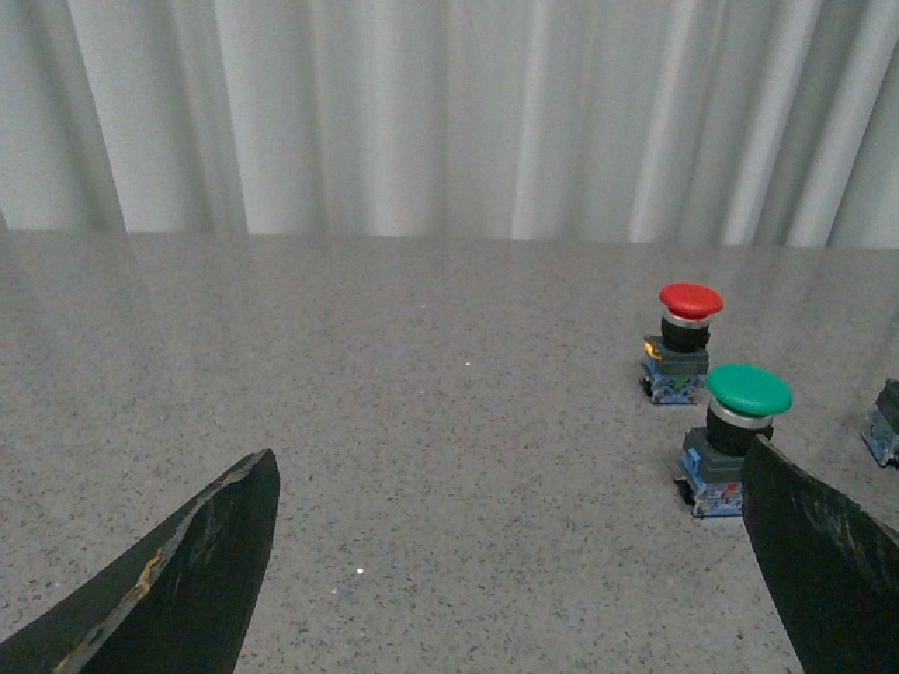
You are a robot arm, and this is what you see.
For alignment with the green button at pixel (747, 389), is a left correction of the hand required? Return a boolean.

False

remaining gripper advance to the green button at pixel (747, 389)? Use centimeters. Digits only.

14

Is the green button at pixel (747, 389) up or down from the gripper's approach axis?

down

